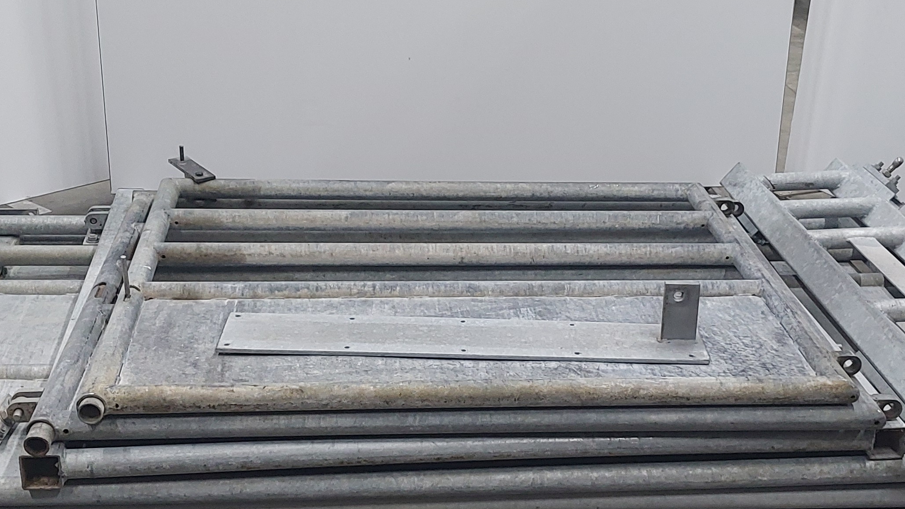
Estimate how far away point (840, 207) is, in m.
4.157
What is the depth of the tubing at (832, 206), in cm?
418.4
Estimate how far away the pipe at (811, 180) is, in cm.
444.0
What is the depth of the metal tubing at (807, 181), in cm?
444.0
